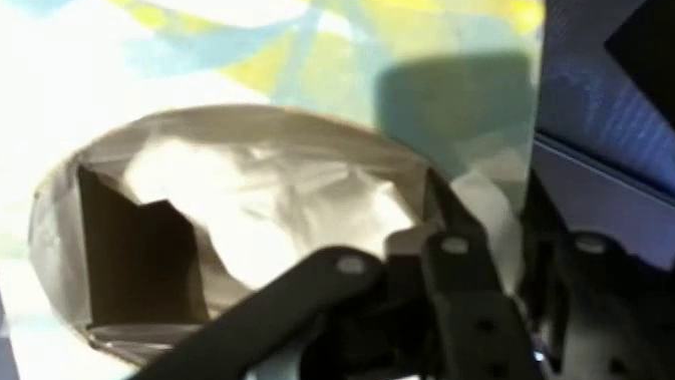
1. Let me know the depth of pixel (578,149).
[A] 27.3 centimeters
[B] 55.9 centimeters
[B] 55.9 centimeters
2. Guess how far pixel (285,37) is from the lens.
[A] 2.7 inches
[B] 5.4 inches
[B] 5.4 inches
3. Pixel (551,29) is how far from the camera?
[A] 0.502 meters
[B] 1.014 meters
[A] 0.502 meters
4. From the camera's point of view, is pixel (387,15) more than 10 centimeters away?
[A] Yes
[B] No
[A] Yes
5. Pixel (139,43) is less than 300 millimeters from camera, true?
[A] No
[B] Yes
[B] Yes
